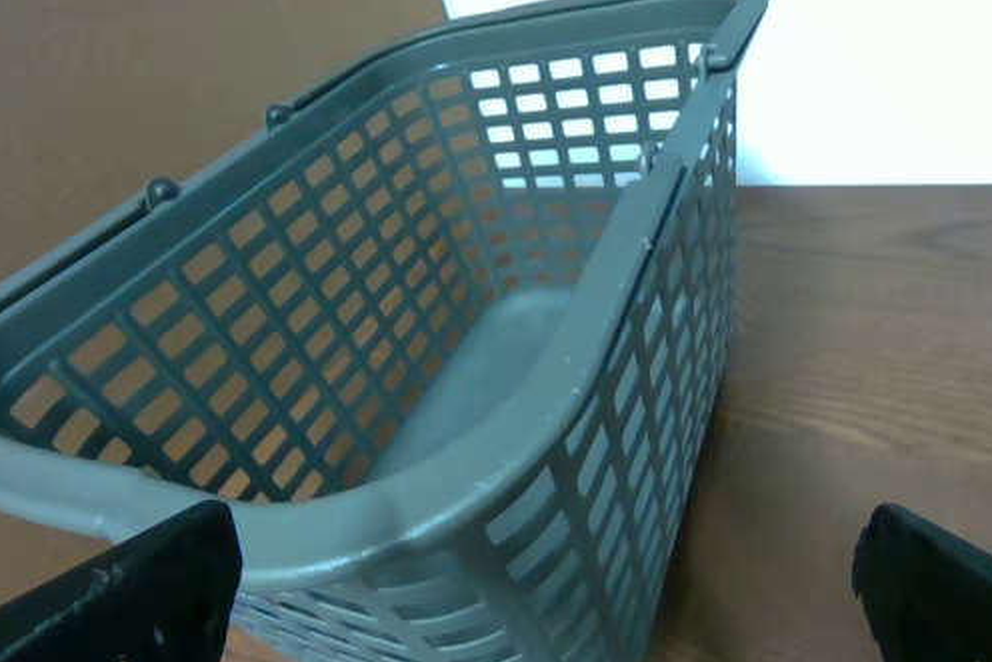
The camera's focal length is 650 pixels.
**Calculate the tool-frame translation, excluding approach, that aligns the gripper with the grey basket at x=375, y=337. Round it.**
12 cm to the left, 16 cm down

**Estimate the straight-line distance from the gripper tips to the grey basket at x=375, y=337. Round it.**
around 40 cm

